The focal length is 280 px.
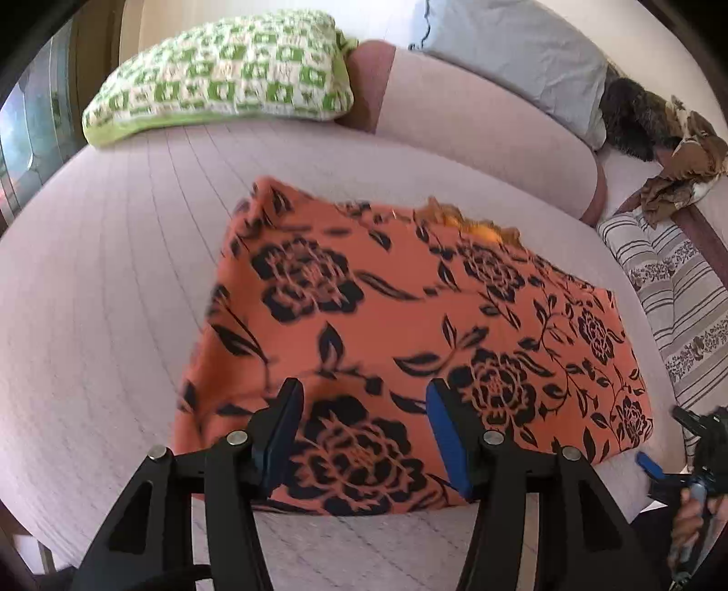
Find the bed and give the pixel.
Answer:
[114,296]

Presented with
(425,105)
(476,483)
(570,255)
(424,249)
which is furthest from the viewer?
(425,105)

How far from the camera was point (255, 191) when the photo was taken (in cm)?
21.5

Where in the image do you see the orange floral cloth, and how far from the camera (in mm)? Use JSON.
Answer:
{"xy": [410, 328], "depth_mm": 192}

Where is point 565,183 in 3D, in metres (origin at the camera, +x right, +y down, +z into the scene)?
(0.568, -0.354, 0.564)

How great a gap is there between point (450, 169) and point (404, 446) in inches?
19.71

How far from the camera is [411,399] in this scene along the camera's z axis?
0.160 meters

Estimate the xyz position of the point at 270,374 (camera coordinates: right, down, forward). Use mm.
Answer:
(-52, 36, 149)

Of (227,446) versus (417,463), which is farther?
(417,463)

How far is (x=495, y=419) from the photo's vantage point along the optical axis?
6.41 inches

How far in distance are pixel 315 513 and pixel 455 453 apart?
8.9 cm

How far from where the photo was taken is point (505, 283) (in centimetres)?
25.2

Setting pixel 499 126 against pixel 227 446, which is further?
pixel 499 126

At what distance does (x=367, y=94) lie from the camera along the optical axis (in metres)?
0.461

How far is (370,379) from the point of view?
0.161m

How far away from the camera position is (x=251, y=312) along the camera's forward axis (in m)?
0.166

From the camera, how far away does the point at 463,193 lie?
412 millimetres

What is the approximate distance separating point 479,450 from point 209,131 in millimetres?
539

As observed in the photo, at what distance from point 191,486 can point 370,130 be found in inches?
25.12
